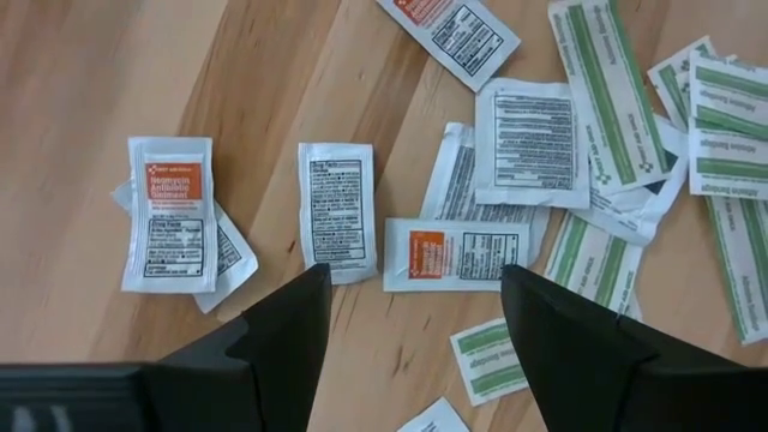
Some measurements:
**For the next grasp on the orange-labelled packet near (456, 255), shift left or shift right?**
I'd say right.

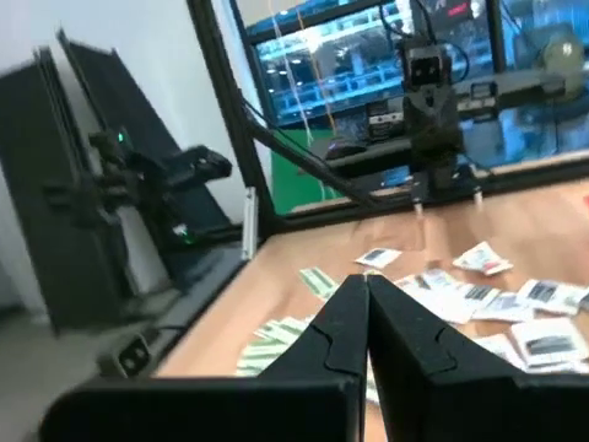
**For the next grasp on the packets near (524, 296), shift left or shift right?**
I'd say right.

